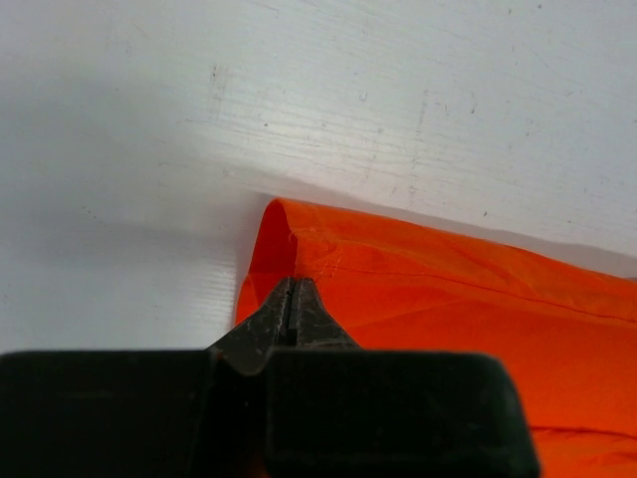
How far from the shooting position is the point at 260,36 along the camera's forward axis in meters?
0.18

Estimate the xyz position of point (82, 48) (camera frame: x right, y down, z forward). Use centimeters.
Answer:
(-9.4, -8.0, 15.9)

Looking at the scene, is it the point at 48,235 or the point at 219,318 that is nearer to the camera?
the point at 48,235

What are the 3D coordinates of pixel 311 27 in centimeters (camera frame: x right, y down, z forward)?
(0.0, -10.2, 18.4)

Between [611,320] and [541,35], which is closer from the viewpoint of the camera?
[541,35]

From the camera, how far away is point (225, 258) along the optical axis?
19.9 cm

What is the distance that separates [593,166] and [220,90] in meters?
0.24

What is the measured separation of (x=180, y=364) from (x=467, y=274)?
0.739 ft

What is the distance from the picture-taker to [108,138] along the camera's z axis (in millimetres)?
170

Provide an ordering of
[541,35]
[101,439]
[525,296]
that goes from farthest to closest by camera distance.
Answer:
[525,296] → [541,35] → [101,439]

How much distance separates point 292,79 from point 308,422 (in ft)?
0.60

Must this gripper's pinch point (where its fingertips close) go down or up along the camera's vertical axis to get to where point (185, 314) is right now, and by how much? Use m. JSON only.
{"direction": "down", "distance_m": 0.020}

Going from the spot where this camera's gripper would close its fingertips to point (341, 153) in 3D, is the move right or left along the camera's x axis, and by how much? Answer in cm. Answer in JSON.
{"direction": "right", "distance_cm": 2.1}

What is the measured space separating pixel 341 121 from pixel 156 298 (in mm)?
129

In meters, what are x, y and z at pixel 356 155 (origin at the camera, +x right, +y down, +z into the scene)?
(0.024, -0.046, 0.206)

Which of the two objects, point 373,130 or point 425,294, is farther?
point 425,294

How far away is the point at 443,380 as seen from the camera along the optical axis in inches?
1.28

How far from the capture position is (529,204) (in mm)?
249

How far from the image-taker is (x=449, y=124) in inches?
8.59

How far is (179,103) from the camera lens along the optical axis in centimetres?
17.5

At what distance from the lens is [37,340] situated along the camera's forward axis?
18.2cm

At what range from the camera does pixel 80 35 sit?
0.16 metres

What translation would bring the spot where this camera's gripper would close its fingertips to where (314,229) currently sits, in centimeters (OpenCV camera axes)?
(0.7, -2.3, 4.1)

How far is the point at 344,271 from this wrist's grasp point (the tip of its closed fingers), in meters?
0.05

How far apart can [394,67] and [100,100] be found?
0.463 feet

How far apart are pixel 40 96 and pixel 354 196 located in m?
0.15

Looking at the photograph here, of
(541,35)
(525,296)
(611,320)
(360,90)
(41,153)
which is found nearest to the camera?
(41,153)
